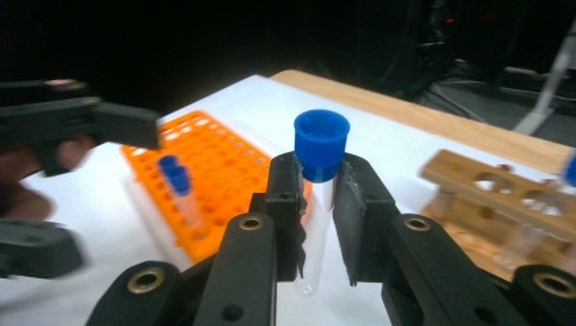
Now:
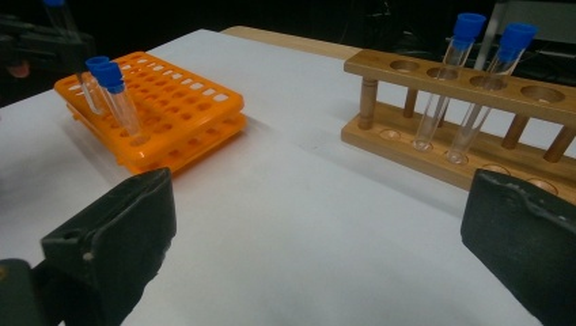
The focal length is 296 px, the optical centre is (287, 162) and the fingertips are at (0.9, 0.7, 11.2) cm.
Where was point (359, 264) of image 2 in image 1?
out of view
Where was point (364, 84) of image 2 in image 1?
[442, 191]
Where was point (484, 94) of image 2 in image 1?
out of view
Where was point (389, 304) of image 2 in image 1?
out of view
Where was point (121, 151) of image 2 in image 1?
[181, 237]
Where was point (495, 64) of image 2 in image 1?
out of view
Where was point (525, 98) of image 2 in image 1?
out of view
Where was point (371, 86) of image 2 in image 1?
[449, 193]
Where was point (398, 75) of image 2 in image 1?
[487, 197]
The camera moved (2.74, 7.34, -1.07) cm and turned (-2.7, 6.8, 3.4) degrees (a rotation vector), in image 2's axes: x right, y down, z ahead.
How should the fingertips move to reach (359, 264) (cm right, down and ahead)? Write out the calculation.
Same point in image 1: out of view, so can't triangulate
Depth by eye ~ 20.4 cm
Right of the camera = (x - centre x) * depth / focal length = (359 - 287) * 20.4 / 296 = 5.0 cm
Down from the camera = (y - centre y) * depth / focal length = (264 - 162) * 20.4 / 296 = 7.0 cm
Offset = (right, down, depth) - fingertips = (5.0, 7.0, 20.4) - (0.9, 0.7, 11.2) = (4.1, 6.3, 9.2) cm
Between the fingers? no
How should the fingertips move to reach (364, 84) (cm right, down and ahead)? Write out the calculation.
Same point in image 1: (442, 191)
Lens distortion: small
With the camera's turn undone = (442, 191) rotated by (2.7, -6.8, -3.4) degrees = (400, 168)
Disparity in y = 168 - 84 = 84 px
Pixels from centre = 168 - 162 = 6 px
Depth = (focal length * move down - pixels from centre * move ahead) / disparity = (296 * 7.34 - 6 * (-1.07)) / 84 = (2172.64 - (-6.42)) / 84 = 2179.06 / 84 = 25.9 cm
Right of the camera = (x - centre x) * depth / focal length = (364 - 287) * 25.9 / 296 = 6.7 cm
Down from the camera = (y - centre y) * depth / focal length = (84 - 162) * 25.9 / 296 = -6.8 cm
Offset = (right, down, depth) - fingertips = (6.7, -6.8, 25.9) - (0.9, 0.7, 11.2) = (5.8, -7.5, 14.7) cm
Between the fingers? no
